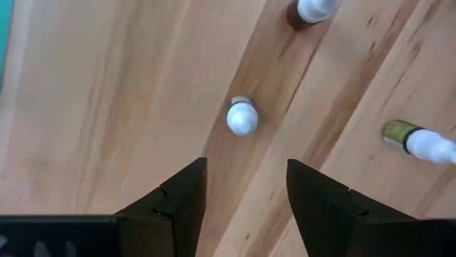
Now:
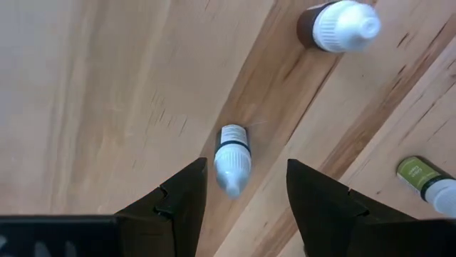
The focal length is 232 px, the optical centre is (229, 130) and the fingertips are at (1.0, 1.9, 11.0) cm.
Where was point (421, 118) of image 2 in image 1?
[395, 87]
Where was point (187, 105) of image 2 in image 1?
[202, 82]
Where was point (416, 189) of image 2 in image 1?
[399, 144]
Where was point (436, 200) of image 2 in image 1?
[415, 148]
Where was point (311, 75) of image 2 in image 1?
[301, 52]
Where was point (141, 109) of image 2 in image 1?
[164, 87]
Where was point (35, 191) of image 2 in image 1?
[68, 167]
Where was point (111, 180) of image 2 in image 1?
[135, 154]
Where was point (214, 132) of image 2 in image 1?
[224, 104]
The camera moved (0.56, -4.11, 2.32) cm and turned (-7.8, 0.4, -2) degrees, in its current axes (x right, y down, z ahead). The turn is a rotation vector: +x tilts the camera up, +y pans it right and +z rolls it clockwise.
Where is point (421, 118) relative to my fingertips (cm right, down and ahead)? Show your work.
Same point in image 1: (395, 87)
Lens distortion: small
Without the rotation = (395, 87) rotated by (7.8, -0.4, 2) degrees = (400, 60)
Shift in y = 60 − 118 = -58 px
Pixels from centre = 60 − 130 = -70 px
Depth = (focal length × move down − pixels from centre × move ahead) / shift = (232 × (-4.11) − (-70) × 2.32) / (-58) = (-953.52 − (-162.4)) / (-58) = -791.12 / (-58) = 13.6 cm
Right of the camera ≈ 11.4 cm
Down from the camera ≈ -0.8 cm
Offset = (right, down, depth) − fingertips = (11.4, -0.8, 13.6) − (1.0, 1.9, 11.0) = (10.4, -2.7, 2.6) cm
Would the fingertips close on that exact spot? no
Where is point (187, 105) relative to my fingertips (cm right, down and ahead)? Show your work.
Same point in image 1: (202, 82)
Lens distortion: small
Without the rotation = (202, 82) rotated by (7.8, -0.4, 2) degrees = (202, 47)
Shift in y = 47 − 105 = -58 px
Pixels from centre = 47 − 130 = -83 px
Depth = (focal length × move down − pixels from centre × move ahead) / shift = (232 × (-4.11) − (-83) × 2.32) / (-58) = (-953.52 − (-192.56)) / (-58) = -760.96 / (-58) = 13.1 cm
Right of the camera = (x − centre x) × depth / focal length = (187 − 229) × 13.1 / 232 = -2.4 cm
Down from the camera = (y − centre y) × depth / focal length = (105 − 130) × 13.1 / 232 = -1.4 cm
Offset = (right, down, depth) − fingertips = (-2.4, -1.4, 13.1) − (1.0, 1.9, 11.0) = (-3.4, -3.3, 2.1) cm
Would the fingertips close on that exact spot? no
